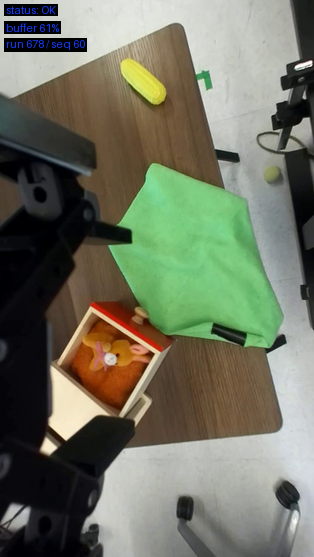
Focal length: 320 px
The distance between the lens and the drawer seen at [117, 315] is 451 millimeters.
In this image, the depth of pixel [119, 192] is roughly 518 millimeters.
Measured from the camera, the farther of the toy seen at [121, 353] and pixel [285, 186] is pixel [285, 186].
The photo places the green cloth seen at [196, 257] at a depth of 474 millimeters.
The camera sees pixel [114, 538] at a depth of 1160 millimeters.
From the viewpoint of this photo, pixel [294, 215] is 1083 millimeters away.
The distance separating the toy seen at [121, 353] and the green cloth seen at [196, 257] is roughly 176 millimeters.
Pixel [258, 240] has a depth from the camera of 1111 millimeters.
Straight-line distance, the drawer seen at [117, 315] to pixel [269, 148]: 952 millimeters.
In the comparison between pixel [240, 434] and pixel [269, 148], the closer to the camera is pixel [240, 434].
